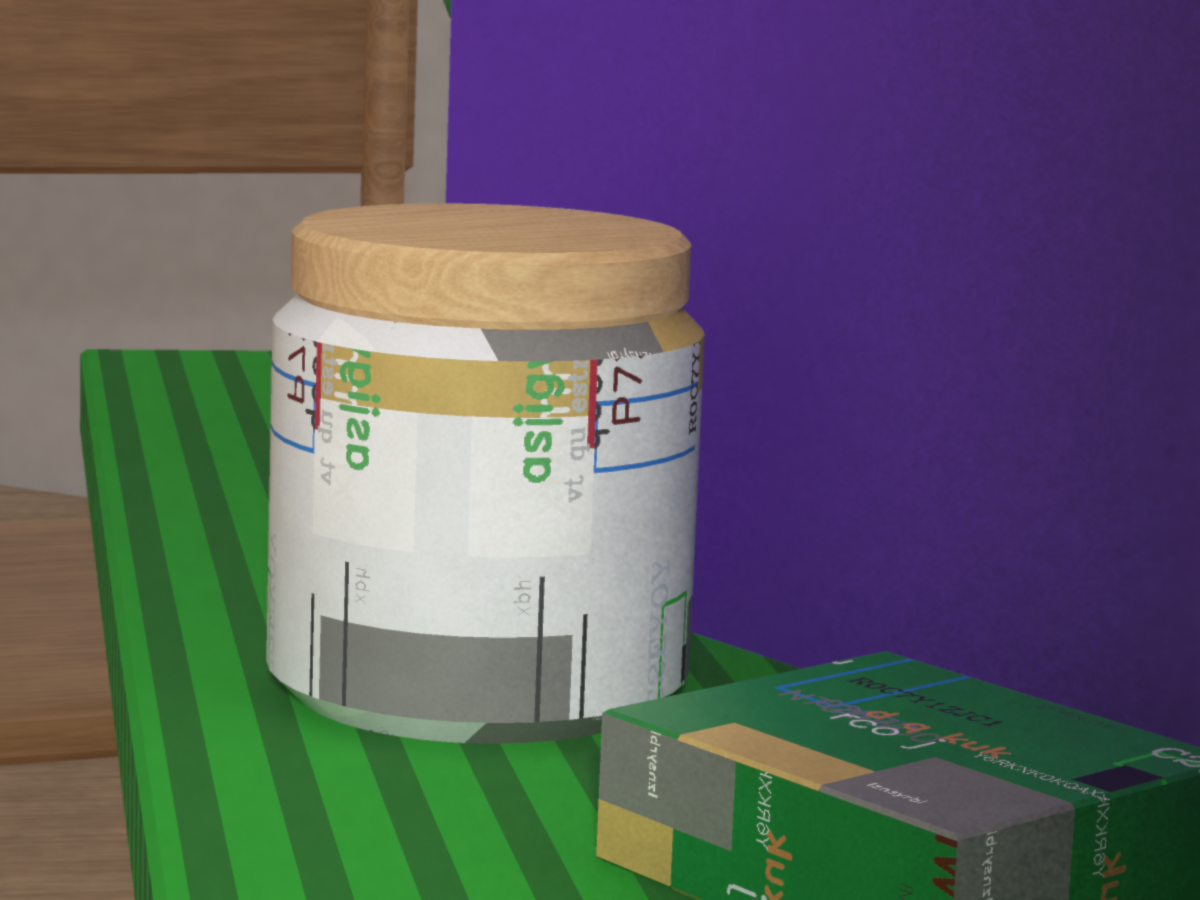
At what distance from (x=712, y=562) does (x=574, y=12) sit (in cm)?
13.1

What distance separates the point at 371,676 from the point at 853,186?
0.14 metres

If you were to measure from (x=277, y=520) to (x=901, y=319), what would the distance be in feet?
0.44

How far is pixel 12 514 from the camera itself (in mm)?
3968

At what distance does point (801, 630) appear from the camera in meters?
0.66

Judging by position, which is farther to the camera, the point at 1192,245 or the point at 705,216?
the point at 705,216

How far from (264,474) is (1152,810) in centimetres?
39.0

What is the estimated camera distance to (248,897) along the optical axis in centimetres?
50.3

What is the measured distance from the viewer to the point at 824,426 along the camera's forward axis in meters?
0.65

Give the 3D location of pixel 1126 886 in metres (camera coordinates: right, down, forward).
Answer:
(0.086, 0.071, 0.493)

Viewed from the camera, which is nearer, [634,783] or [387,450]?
[634,783]

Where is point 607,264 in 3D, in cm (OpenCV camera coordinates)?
(0.1, -3.6, 58.0)

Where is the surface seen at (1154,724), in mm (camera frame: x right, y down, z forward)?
(107, 53, 584)

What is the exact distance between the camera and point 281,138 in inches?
74.97

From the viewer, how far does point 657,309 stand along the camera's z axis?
0.59 metres

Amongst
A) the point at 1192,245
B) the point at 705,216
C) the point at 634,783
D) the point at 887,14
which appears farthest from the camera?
the point at 705,216

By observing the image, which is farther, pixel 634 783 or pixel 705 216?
pixel 705 216

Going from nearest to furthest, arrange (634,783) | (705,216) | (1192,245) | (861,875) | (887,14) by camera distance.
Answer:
1. (861,875)
2. (634,783)
3. (1192,245)
4. (887,14)
5. (705,216)

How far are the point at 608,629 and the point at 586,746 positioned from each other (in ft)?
0.08

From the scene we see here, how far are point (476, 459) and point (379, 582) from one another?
3.2 cm

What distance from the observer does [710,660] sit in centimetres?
66.2

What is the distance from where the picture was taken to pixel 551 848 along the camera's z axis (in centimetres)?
53.4

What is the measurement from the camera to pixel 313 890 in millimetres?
508
